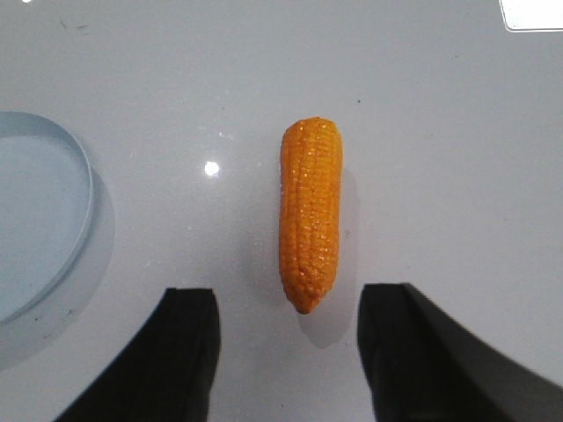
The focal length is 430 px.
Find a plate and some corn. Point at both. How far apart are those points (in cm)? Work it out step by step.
Plate: at (46, 175), depth ≈ 35.0 cm
Corn: at (311, 145), depth ≈ 27.8 cm
Gap across the image ≈ 20.8 cm
Depth gap = 35.0 - 27.8 = 7.2 cm
Total distance = √(gap across the image² + depth gap²) = √(20.8² + 7.2²) = 22.0 cm
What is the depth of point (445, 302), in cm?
28.2
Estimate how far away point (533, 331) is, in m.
0.27
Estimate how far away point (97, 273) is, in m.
0.31
